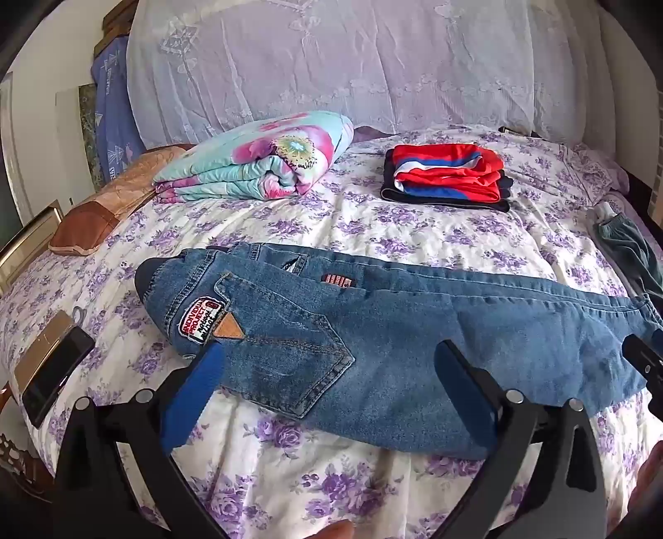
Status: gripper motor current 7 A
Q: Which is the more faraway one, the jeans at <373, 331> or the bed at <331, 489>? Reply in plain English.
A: The jeans is further away.
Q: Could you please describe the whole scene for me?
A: Two black gripper arms reach over a bed covered with a white sheet patterned in purple flowers. Various fabric items lie on it, including a pair of folded blue denim jeans, a folded bright floral cover and a red, white, blue and black folded cloth. A phone-like black device rests near the left edge, and a pale sheer curtain hangs behind the bed.
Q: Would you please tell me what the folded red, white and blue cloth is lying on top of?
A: A folded black cloth
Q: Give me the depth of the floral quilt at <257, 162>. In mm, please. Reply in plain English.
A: Roughly 442 mm from the viewpoint.
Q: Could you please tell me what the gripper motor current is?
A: The gripper motor current is 7 A.
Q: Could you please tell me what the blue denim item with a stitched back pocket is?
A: It is a pair of folded jeans.
